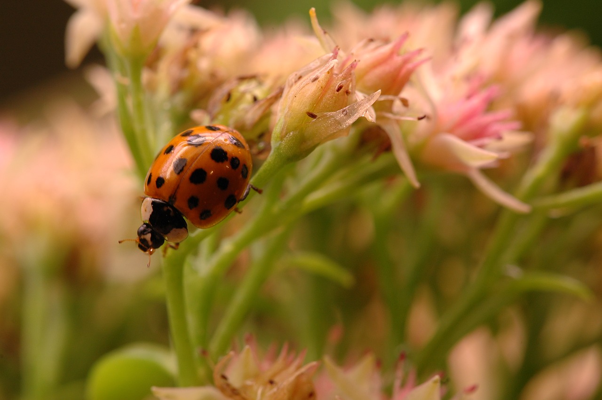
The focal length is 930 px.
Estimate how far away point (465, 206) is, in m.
0.075
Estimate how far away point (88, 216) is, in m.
0.075
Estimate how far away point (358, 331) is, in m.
0.078
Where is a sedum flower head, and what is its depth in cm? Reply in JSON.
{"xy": [317, 107], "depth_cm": 4.4}
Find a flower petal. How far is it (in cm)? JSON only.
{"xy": [336, 121], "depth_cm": 4.4}
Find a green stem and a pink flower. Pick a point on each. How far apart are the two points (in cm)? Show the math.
Green stem: at (504, 235), depth ≈ 5.8 cm
Pink flower: at (467, 133), depth ≈ 5.2 cm
Gap across the image ≈ 0.7 cm
Depth gap = 5.8 - 5.2 = 0.6 cm
Total distance = √(gap across the image² + depth gap²) = √(0.7² + 0.6²) = 0.9 cm
